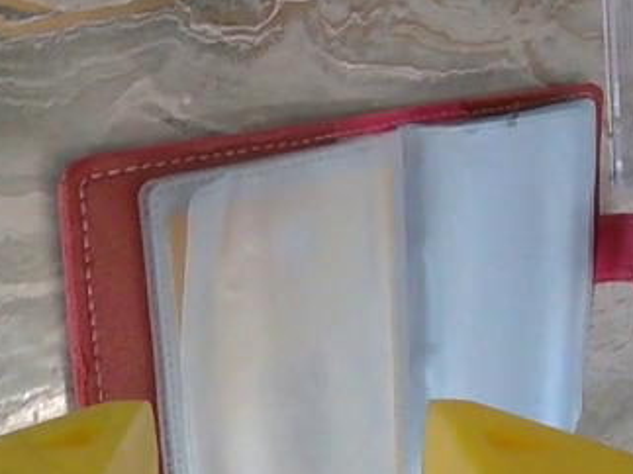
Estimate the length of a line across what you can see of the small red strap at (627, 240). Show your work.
Actual span: about 1.9 cm
Edge pixels: (624, 281), (630, 214)
Apparent span = sqrt((630 - 624)^2 + (281 - 214)^2) = 67 px
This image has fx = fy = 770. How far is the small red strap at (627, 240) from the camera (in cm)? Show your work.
Distance = focal length * actual span / apparent span = 770 * 1.9 / 67 = 21.8 cm
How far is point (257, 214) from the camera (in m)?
0.147
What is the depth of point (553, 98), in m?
0.207
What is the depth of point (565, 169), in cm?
19.5
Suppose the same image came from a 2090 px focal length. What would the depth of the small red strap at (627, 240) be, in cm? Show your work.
Distance = focal length * actual span / apparent span = 2090 * 1.9 / 67 = 59.3 cm
